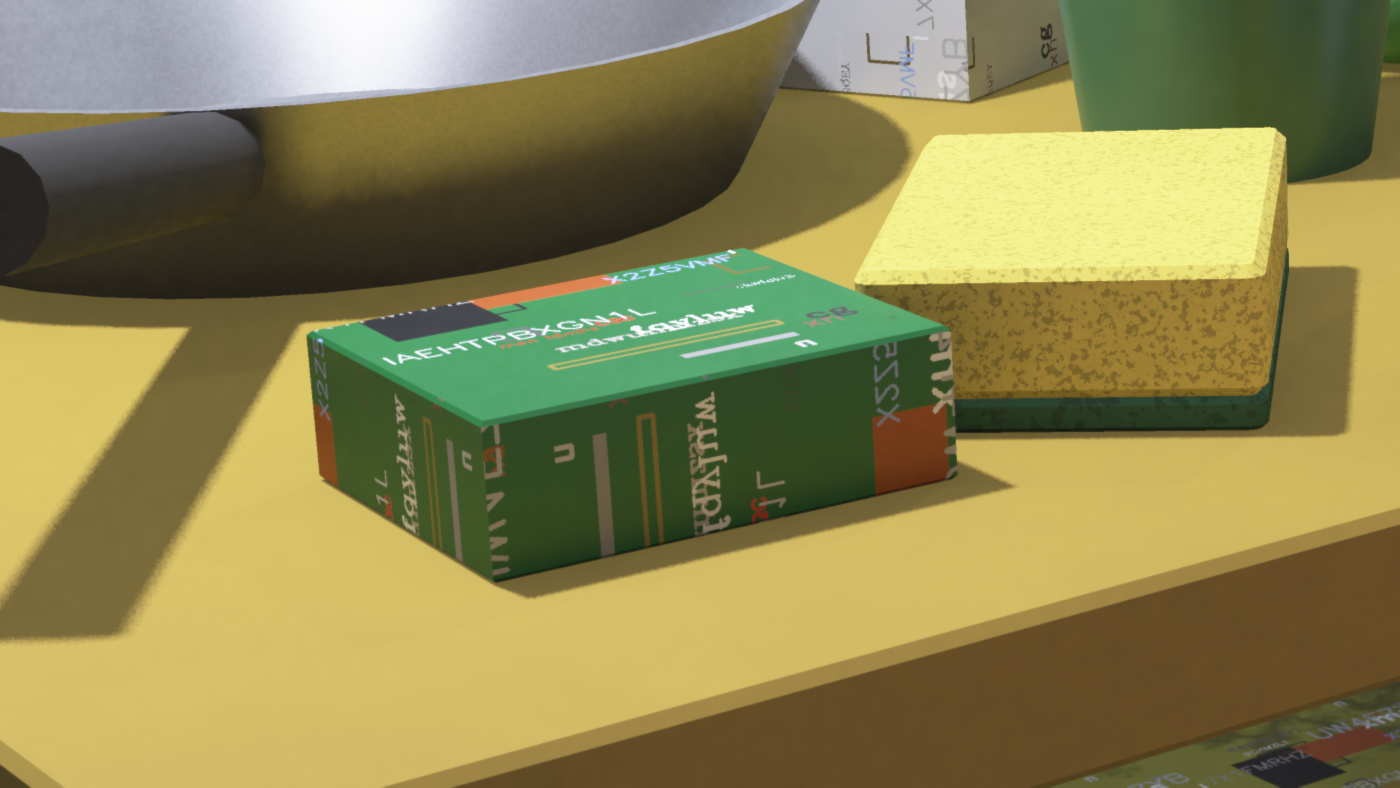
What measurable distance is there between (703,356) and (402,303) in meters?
0.167

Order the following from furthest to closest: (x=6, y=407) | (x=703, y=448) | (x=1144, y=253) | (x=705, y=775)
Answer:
(x=6, y=407) > (x=1144, y=253) > (x=703, y=448) > (x=705, y=775)

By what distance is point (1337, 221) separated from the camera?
2.726 feet

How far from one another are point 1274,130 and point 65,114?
24.1 centimetres

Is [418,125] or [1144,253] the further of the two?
[418,125]

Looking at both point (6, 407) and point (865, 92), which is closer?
point (6, 407)

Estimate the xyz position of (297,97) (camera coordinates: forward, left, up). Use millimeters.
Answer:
(1004, 101, 75)

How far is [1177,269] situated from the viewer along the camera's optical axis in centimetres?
68.7

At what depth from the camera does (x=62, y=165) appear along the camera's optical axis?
2.114ft

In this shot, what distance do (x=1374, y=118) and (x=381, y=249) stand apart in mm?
226

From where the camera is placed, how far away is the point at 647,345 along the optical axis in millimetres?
669

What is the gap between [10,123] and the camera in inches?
31.69

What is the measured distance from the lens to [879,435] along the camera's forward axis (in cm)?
66.7

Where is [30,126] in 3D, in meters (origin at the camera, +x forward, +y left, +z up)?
(0.804, 0.135, 0.054)

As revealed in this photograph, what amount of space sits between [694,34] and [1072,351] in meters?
0.290

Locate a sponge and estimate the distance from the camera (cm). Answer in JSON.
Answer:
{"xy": [1097, 275], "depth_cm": 68.9}

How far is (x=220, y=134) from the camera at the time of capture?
0.768m

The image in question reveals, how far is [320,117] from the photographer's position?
2.606ft
